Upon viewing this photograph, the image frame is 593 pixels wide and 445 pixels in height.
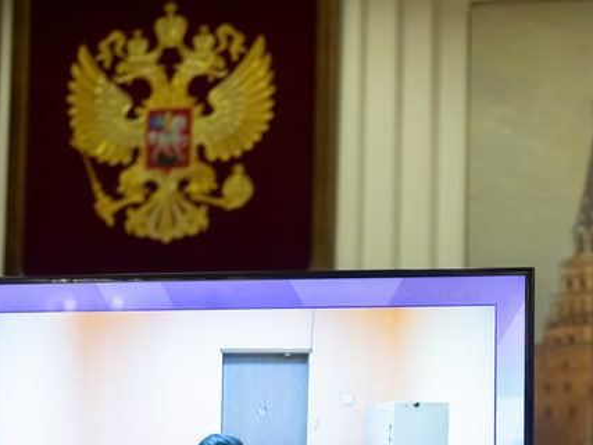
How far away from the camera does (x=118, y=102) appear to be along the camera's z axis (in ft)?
22.3

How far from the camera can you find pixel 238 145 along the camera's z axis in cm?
662

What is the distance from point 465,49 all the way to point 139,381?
1.43m

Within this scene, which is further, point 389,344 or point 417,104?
point 417,104

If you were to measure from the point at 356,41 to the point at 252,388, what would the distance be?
60.1 inches

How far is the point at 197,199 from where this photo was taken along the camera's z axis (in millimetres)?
6634

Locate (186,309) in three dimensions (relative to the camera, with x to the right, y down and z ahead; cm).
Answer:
(-24, 19, 538)

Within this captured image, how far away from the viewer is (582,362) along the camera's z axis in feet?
19.6

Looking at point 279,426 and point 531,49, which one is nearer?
point 279,426

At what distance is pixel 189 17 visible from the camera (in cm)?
676

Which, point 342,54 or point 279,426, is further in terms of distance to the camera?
point 342,54

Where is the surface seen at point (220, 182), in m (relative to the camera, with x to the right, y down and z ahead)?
(-0.20, -0.10, 6.62)

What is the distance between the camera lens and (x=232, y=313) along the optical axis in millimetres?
5325

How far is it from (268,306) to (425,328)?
1.21 feet

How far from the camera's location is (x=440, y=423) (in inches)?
199

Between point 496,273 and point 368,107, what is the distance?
146 cm

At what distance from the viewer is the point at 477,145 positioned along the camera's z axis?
6225 millimetres

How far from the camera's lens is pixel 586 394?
5.95 meters

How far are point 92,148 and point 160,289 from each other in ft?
4.73

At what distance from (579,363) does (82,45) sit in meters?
1.76

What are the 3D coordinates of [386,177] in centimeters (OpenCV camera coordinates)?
(23, -11, 635)
